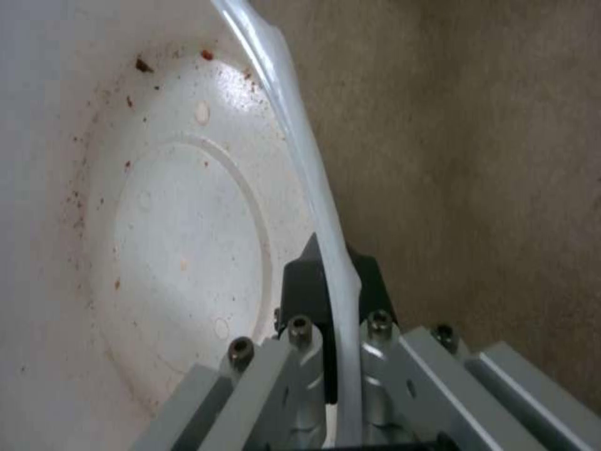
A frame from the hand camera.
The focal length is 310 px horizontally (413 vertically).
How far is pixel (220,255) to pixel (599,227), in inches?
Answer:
Between pixel (220,255) and pixel (599,227), the distance is 28.3 inches.
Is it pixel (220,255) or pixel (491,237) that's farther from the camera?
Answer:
Of pixel (220,255) and pixel (491,237), the more remote from the camera is pixel (491,237).
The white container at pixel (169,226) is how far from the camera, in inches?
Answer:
By my estimate, the white container at pixel (169,226) is 8.1 inches from the camera.
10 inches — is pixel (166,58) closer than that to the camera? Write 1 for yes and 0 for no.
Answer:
1
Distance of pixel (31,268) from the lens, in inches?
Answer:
The camera sees pixel (31,268) at a depth of 7.7 inches.
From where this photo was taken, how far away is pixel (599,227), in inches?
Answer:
The camera is separated from pixel (599,227) by 22.4 inches.
